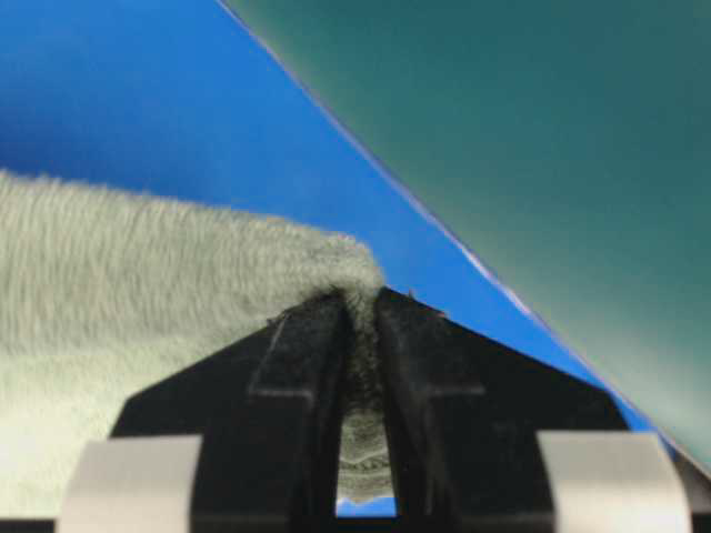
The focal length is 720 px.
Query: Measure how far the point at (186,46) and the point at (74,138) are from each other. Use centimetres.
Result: 7
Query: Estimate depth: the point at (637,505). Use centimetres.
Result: 8
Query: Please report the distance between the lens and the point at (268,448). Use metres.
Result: 0.08
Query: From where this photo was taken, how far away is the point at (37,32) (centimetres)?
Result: 32
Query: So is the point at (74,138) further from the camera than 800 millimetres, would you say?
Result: no
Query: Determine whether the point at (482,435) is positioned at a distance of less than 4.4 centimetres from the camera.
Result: no
